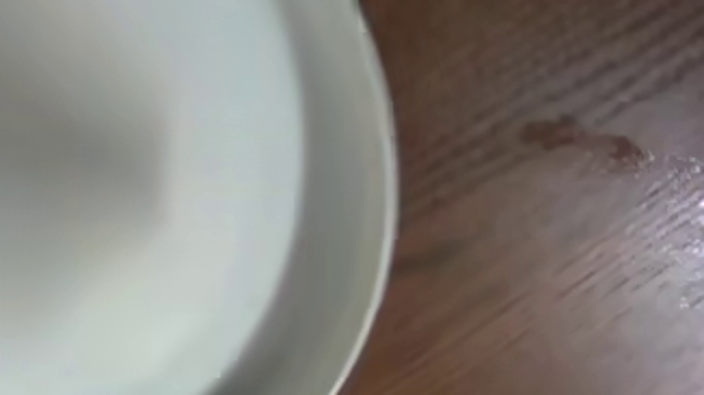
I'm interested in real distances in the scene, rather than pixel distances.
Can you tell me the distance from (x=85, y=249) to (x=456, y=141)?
10.3 cm

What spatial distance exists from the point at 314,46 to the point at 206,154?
0.126ft

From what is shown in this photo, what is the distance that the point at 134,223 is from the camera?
7.09 inches

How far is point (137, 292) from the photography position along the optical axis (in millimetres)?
184

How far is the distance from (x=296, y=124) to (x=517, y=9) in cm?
6.3

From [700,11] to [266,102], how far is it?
0.111 meters

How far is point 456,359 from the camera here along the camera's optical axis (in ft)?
0.678

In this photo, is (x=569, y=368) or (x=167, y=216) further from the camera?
(x=569, y=368)

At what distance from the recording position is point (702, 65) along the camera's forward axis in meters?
0.198

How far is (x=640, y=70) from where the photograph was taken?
0.196m

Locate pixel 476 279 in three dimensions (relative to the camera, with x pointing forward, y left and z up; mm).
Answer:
(203, -33, -23)

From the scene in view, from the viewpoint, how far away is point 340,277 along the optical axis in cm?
18.8

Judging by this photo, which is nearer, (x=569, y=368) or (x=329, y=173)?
(x=329, y=173)

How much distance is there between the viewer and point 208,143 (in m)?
0.179

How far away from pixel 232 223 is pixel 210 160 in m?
0.018

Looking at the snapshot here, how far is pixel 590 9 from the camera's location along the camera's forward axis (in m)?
0.191

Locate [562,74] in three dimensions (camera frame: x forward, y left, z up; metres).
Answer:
(0.194, -0.052, 0.031)

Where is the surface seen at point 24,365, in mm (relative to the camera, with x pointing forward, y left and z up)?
(183, 92, -48)

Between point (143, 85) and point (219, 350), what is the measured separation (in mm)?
75

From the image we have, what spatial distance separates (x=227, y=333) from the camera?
0.189 metres
